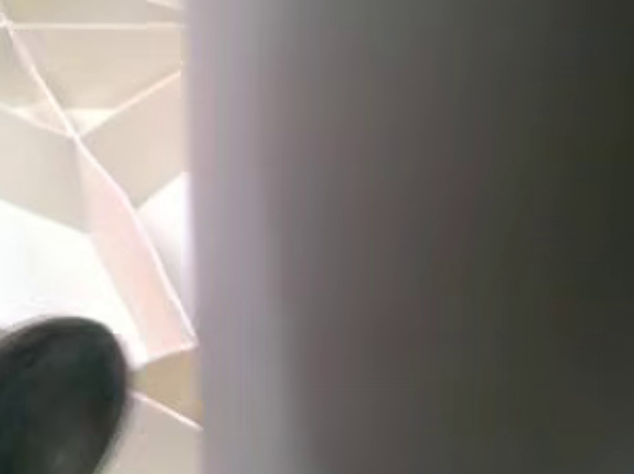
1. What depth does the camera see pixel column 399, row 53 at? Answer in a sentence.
The estimated depth of pixel column 399, row 53 from the camera is 6.0 cm.
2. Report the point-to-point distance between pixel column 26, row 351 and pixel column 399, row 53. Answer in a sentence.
The Euclidean distance from pixel column 26, row 351 to pixel column 399, row 53 measures 4.3 cm.
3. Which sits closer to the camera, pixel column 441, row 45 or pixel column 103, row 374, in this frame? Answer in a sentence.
The nearer to the camera, of pixel column 441, row 45 and pixel column 103, row 374, is pixel column 441, row 45.
